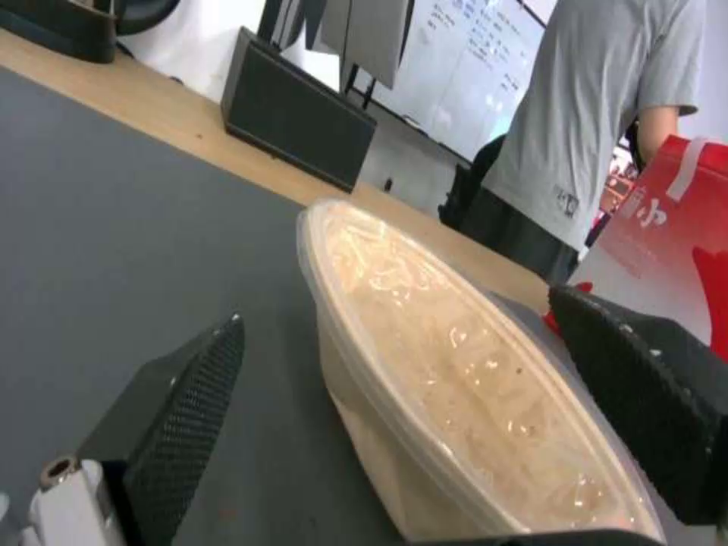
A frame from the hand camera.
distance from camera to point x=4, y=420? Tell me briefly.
The depth of point x=4, y=420 is 12.5 cm.
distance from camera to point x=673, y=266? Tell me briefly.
The depth of point x=673, y=266 is 48.2 cm.
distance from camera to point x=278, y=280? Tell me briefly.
The depth of point x=278, y=280 is 28.6 cm.
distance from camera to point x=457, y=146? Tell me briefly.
The depth of point x=457, y=146 is 284.7 cm.
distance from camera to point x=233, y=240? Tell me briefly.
The depth of point x=233, y=240 is 29.5 cm.
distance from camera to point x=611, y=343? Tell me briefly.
The depth of point x=611, y=343 is 9.6 cm.
